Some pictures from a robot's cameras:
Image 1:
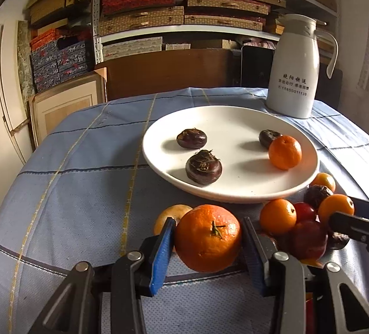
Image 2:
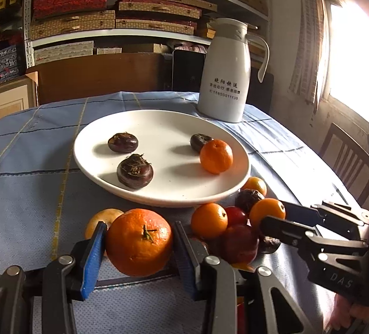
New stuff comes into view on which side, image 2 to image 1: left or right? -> left
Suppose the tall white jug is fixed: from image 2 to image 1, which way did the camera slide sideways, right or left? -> left
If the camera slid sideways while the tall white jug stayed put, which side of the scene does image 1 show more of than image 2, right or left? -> left
